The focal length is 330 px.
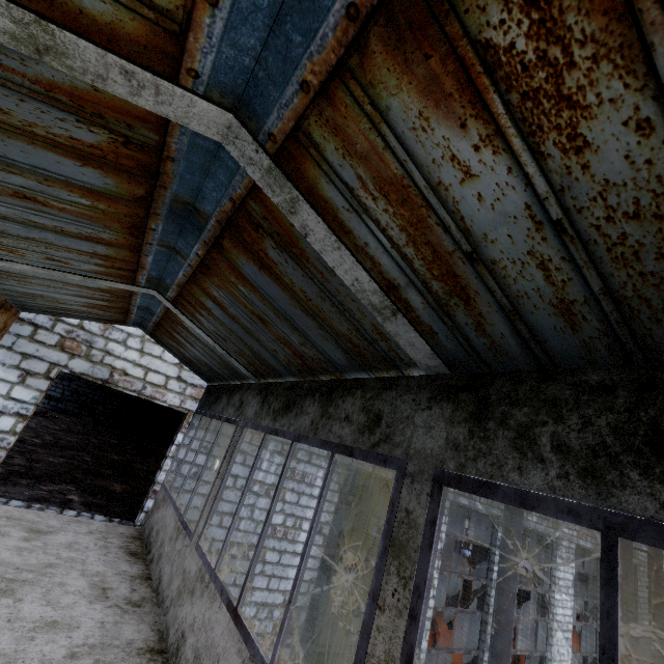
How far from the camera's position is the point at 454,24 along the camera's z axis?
0.89m

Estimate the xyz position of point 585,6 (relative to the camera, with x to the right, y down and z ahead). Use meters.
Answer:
(0.57, -0.74, 0.75)

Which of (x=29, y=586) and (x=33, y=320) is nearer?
(x=29, y=586)

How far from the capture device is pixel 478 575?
41.1 feet

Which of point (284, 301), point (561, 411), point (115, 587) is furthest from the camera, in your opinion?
point (115, 587)

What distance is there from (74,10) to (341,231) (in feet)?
4.02

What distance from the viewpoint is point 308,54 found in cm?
114

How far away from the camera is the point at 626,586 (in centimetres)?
1471

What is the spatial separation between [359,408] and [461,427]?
3.09 feet

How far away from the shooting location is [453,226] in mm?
1330

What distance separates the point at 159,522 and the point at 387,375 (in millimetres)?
5326

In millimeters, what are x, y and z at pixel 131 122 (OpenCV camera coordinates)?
(-957, -997, 1583)

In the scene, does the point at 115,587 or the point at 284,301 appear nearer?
the point at 284,301

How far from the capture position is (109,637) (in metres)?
3.28

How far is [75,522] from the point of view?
5625mm

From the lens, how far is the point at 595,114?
2.87 feet

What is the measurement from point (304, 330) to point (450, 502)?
36.3 ft

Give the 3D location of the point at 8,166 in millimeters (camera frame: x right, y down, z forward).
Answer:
(-1895, -970, 1946)

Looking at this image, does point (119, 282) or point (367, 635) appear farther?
point (119, 282)

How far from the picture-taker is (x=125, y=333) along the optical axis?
21.7ft

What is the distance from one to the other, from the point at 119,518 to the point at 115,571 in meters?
2.27

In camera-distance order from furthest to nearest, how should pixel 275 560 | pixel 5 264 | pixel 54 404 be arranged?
1. pixel 54 404
2. pixel 275 560
3. pixel 5 264

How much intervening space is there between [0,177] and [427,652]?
1383 centimetres
